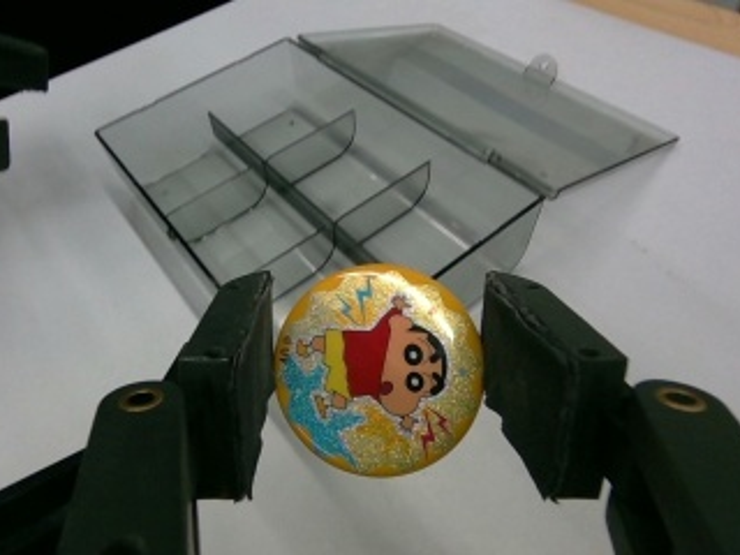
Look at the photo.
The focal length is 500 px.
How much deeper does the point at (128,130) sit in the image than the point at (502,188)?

1.6 inches farther.

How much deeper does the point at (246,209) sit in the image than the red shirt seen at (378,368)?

6.9 inches farther.

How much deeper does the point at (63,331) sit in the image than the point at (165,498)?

6.9 inches farther.

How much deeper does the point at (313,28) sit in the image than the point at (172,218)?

5.7 inches farther.

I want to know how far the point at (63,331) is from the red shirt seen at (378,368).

Somewhere around 7.9 inches.

